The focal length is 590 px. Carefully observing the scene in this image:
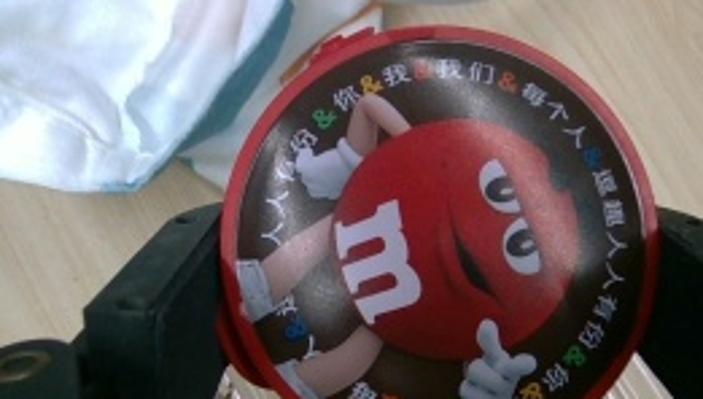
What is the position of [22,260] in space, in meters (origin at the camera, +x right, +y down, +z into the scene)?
(-0.146, 0.027, 0.266)

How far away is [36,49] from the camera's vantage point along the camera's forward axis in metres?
0.203

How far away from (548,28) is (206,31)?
0.175 m

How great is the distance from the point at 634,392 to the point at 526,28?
190 millimetres

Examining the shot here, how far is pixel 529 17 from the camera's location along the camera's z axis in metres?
0.302

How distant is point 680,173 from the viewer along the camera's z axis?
29.6 cm

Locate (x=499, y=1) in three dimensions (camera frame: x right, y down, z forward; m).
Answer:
(0.077, -0.103, 0.301)

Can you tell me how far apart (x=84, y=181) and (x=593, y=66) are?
0.811 ft

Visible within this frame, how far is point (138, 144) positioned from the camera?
222 millimetres

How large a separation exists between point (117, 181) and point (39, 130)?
32mm

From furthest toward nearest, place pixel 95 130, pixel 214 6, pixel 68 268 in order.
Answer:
1. pixel 68 268
2. pixel 214 6
3. pixel 95 130

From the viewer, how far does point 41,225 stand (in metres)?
0.268

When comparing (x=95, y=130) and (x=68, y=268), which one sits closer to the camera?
(x=95, y=130)

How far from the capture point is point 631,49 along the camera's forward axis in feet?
0.998

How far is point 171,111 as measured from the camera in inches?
8.93

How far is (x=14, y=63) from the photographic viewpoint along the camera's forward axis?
0.649ft

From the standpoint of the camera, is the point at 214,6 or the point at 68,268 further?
the point at 68,268

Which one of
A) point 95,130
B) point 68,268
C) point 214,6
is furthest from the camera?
point 68,268

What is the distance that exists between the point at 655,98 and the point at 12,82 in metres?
0.292

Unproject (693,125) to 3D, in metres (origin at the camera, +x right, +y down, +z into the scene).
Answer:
(0.181, -0.039, 0.301)

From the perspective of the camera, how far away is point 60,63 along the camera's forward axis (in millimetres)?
210

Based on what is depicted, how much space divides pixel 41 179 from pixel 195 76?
0.221 ft
